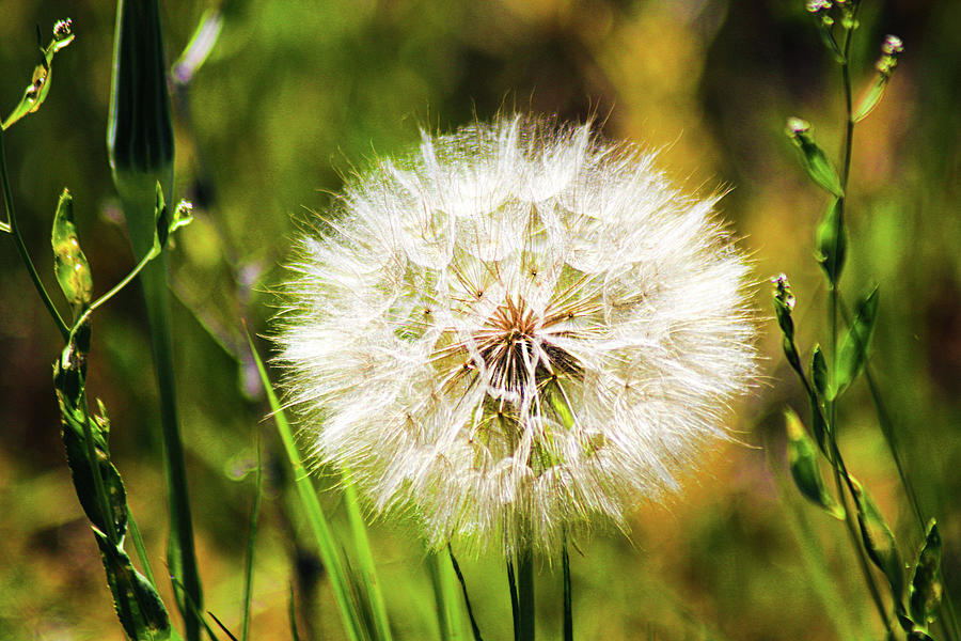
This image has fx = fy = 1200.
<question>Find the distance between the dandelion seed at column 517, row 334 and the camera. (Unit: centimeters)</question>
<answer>Approximately 21.9 cm.</answer>
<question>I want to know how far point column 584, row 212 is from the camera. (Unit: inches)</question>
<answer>Approximately 8.9 in.</answer>
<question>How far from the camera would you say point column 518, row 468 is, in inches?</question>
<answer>Approximately 7.8 in.</answer>
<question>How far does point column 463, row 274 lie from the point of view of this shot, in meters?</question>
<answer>Approximately 0.224 m.</answer>
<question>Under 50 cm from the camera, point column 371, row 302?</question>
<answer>Yes.</answer>
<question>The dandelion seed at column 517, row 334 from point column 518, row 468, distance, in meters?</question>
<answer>Approximately 0.030 m.</answer>
